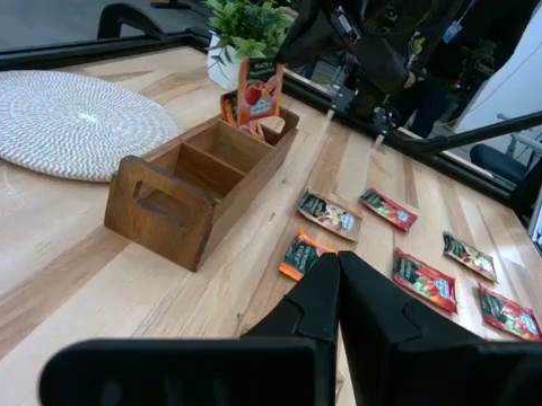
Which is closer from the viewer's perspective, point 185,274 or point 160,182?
point 160,182

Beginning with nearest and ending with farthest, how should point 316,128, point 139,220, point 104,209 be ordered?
1. point 139,220
2. point 104,209
3. point 316,128

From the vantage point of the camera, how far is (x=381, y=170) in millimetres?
598

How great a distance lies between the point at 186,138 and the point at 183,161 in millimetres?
23

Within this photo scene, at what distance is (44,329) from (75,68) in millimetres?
374

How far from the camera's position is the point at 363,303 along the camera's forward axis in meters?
0.07

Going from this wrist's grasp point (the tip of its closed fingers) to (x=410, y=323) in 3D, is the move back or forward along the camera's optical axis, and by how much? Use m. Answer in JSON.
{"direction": "back", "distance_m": 0.046}

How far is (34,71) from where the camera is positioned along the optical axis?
41.3cm

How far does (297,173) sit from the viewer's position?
474 millimetres

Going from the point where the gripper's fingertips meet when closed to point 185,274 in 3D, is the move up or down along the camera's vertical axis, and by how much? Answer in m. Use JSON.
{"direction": "down", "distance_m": 0.033}

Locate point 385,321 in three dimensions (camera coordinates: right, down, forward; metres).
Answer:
(0.020, 0.021, 0.063)

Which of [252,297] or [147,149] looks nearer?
[252,297]

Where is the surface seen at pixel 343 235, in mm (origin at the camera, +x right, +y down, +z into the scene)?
(79, 35, 389)

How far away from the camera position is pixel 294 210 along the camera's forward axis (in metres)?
0.40

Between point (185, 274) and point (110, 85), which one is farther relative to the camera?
point (110, 85)

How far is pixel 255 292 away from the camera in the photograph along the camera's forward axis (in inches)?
11.28

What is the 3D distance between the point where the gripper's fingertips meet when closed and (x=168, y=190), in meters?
0.17

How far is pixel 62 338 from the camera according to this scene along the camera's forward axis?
0.21 meters

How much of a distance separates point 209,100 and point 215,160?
10.28 inches

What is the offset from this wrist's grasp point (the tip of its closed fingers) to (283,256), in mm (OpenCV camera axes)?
(-8, 29, 226)

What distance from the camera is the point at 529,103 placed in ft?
9.73

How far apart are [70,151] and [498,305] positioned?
0.46 m

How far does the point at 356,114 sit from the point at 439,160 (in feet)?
0.65

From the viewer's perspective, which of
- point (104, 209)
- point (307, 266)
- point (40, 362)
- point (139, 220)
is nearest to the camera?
point (40, 362)

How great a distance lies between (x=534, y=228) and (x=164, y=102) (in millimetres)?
654

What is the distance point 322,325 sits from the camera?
0.206ft

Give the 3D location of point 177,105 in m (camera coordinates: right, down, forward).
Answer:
(-0.123, -0.131, 0.505)
